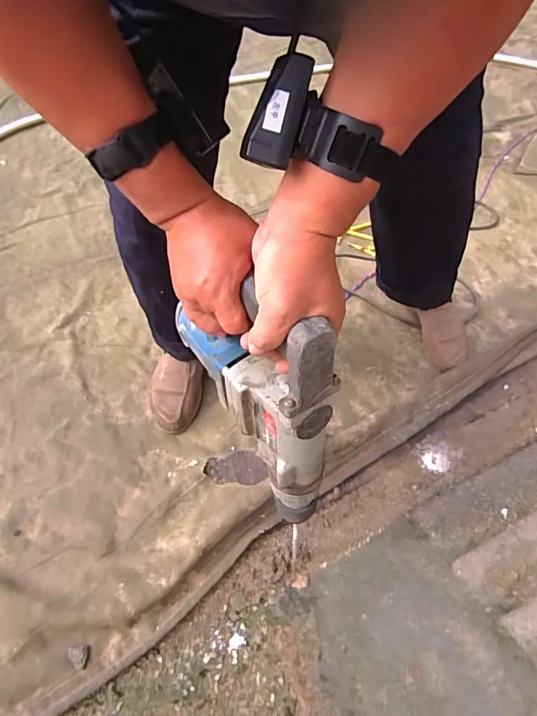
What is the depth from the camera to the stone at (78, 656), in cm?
64.3
